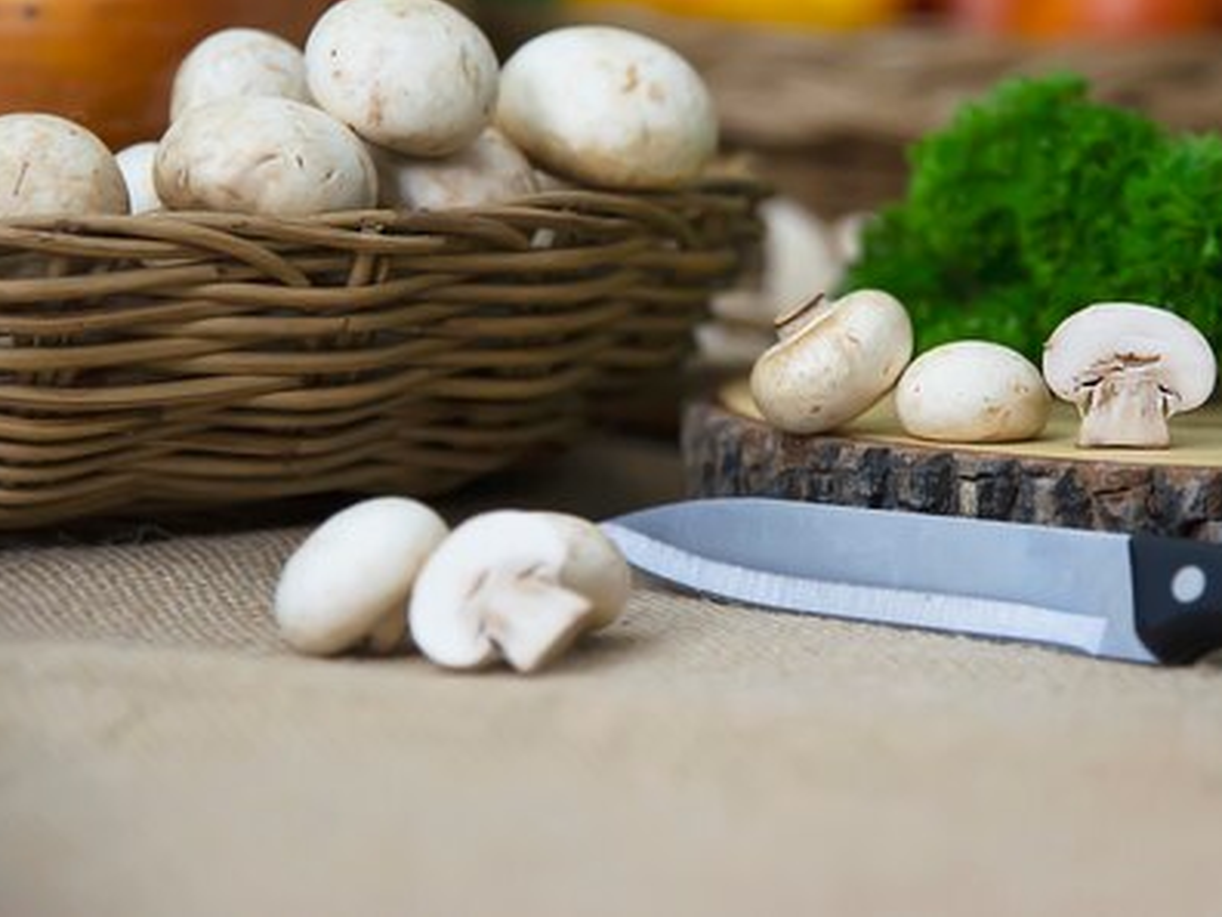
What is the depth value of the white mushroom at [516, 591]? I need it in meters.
0.62
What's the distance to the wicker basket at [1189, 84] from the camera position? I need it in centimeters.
102
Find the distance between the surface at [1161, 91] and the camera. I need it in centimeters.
102
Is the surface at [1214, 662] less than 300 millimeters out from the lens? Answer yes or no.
No
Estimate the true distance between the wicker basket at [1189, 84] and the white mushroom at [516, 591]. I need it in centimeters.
44
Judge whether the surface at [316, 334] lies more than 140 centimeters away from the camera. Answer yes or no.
No
